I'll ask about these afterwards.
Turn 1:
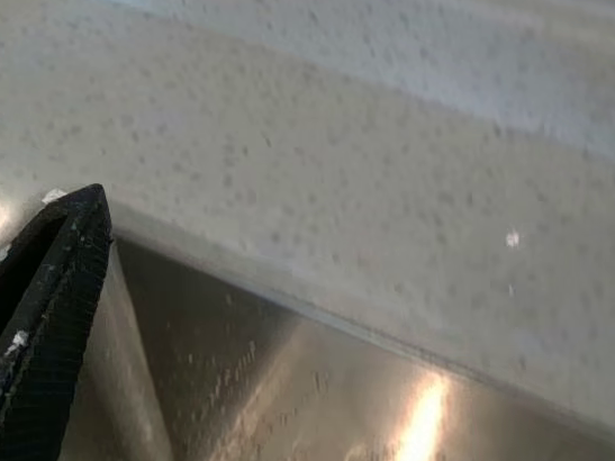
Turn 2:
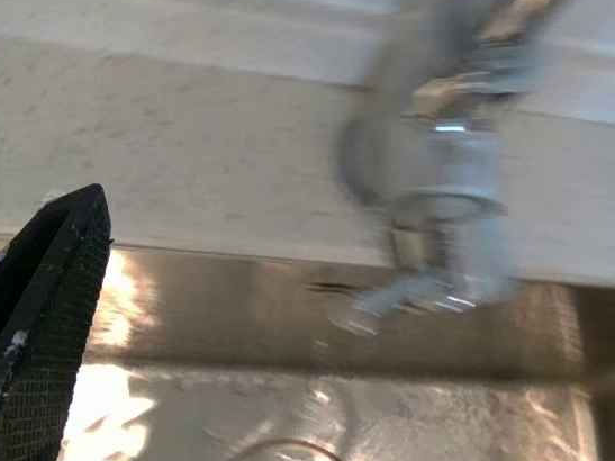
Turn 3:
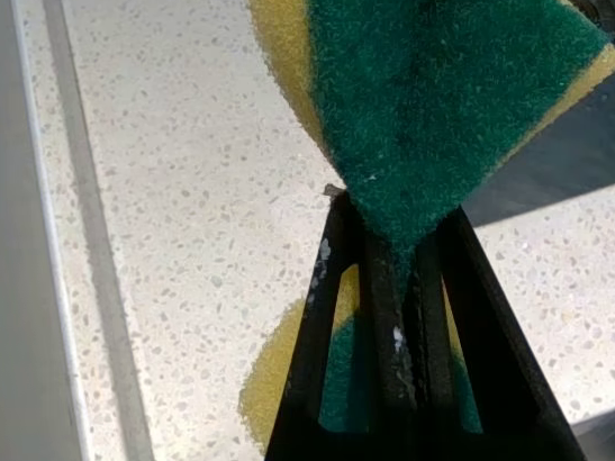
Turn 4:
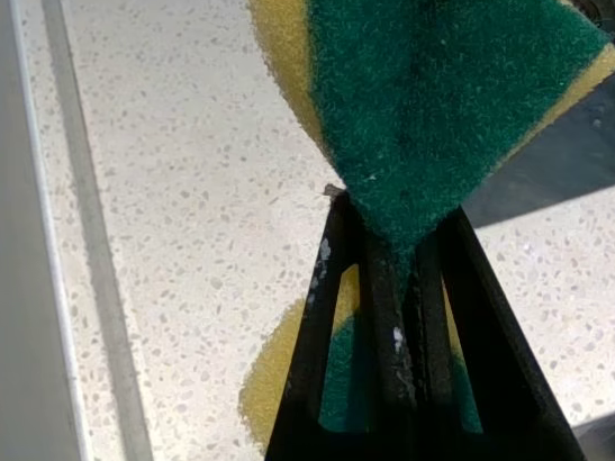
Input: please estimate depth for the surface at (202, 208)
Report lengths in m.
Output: Estimated at 0.360 meters.
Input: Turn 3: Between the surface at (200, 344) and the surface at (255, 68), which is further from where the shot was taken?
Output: The surface at (255, 68) is farther.
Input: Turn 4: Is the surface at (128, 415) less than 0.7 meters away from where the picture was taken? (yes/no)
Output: yes
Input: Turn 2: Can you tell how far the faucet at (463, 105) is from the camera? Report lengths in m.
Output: 0.267 meters from the camera.
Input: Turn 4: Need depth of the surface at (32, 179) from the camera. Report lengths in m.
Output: I'd say 0.314 meters.
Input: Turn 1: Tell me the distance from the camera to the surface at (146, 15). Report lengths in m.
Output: The depth is 0.293 meters.
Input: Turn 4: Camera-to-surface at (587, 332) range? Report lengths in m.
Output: It's about 0.314 meters away.
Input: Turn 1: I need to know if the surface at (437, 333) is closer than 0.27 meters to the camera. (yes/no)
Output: yes
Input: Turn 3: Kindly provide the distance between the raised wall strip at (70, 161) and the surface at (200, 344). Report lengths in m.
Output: approx 0.101 meters
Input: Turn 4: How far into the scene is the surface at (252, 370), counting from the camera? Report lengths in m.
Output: Estimated at 0.319 meters.
